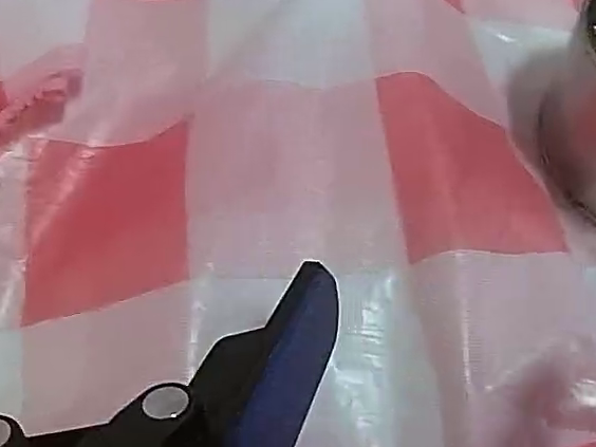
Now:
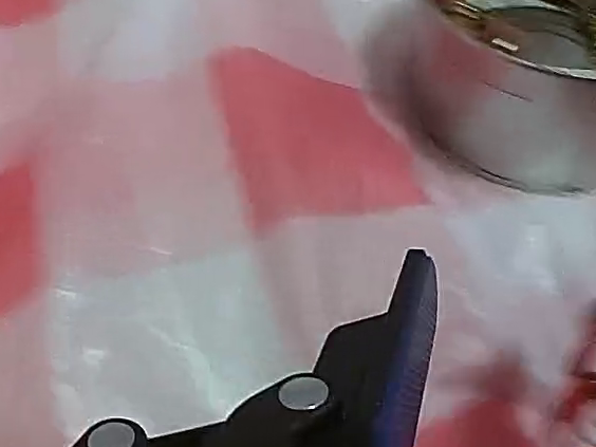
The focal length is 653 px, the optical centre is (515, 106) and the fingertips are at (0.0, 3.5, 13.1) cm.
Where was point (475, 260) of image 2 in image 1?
out of view
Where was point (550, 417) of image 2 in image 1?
out of view
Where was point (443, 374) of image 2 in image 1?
[566, 414]
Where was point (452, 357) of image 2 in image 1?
[573, 399]
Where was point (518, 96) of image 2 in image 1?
out of view
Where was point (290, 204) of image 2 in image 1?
[443, 234]
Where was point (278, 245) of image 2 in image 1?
[430, 273]
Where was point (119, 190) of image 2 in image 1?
[269, 190]
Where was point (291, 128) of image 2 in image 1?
[447, 158]
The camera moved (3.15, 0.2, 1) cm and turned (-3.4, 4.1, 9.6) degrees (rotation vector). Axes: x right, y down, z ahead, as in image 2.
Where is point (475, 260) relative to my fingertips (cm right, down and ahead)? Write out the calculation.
Match in image 1: out of view, so can't triangulate
Estimated depth ≈ 17.5 cm
Right of the camera = (x − centre x) × depth / focal length = (475 − 515) × 17.5 / 653 = -1.1 cm
Down from the camera = (y − centre y) × depth / focal length = (260 − 106) × 17.5 / 653 = 4.1 cm
From the fingertips = (right, down, depth) − fingertips = (-1.1, 4.1, 17.5) − (0.0, 3.5, 13.1) = (-1.1, 0.6, 4.4) cm
Between the fingers? no
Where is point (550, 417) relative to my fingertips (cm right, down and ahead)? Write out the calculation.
Match in image 1: out of view, so can't triangulate
Estimated depth ≈ 14.9 cm
Right of the camera ≈ 0.9 cm
Down from the camera ≈ 7.7 cm
From the fingertips = (right, down, depth) − fingertips = (0.9, 7.7, 14.9) − (0.0, 3.5, 13.1) = (0.9, 4.2, 1.8) cm
Between the fingers? no
